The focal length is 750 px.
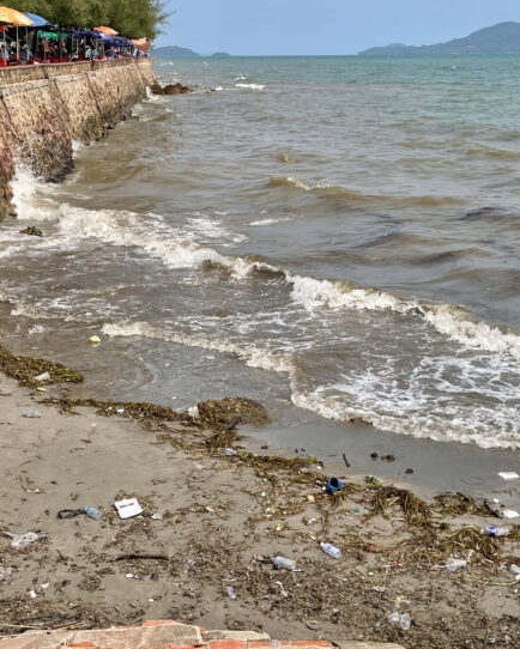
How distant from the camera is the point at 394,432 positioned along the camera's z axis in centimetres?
726

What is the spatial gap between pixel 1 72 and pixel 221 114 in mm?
26546

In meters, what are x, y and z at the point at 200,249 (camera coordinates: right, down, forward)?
(-1.13, -1.43, 14.39)

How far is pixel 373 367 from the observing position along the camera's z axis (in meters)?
8.89

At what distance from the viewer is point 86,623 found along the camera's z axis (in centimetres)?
451

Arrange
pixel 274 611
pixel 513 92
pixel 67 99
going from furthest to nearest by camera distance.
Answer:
pixel 513 92 > pixel 67 99 > pixel 274 611

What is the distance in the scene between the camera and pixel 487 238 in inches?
607

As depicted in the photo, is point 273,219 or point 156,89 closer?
point 273,219

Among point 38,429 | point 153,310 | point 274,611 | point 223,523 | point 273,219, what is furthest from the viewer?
point 273,219

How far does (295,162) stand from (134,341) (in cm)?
1802

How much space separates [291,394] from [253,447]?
1283mm

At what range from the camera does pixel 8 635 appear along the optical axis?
4338mm

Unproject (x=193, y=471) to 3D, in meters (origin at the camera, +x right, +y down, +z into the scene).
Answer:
(-0.58, 1.28, 6.51)

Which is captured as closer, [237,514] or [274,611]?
[274,611]

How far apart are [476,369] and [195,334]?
3.69 meters

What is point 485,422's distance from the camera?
290 inches

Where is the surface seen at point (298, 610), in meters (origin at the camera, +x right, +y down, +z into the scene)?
(0.25, 1.81, 4.70)

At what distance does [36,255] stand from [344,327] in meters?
6.72

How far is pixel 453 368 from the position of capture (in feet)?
28.9

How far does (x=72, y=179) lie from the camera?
23649mm

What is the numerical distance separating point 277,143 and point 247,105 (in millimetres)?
22884

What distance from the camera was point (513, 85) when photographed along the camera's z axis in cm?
7016

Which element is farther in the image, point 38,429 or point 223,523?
point 38,429
